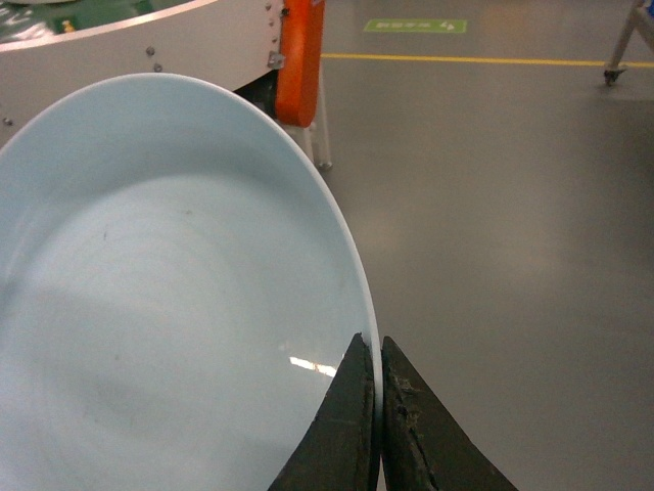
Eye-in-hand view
Operator: In this photo, does the white bowl at (175, 297) lie less than 10 inches from the point the shot was taken from? Answer yes or no.
Robot: yes
Operator: Judging from the image, how far is the white bowl at (175, 297) from point (54, 126)? [inches] Round it.
Robot: approx. 3 inches
Operator: Find the depth of point (77, 476). [inches] Round it.
Robot: approx. 5 inches
Operator: How far is point (168, 204) from me, looking through this camera? [inches] Round it.
Robot: approx. 5 inches
Operator: Compared with point (289, 18), is point (205, 453) closer to the camera? Answer yes or no.
Robot: yes
Operator: What's the depth to point (61, 362)? [inches] Round it.
Robot: approx. 6 inches
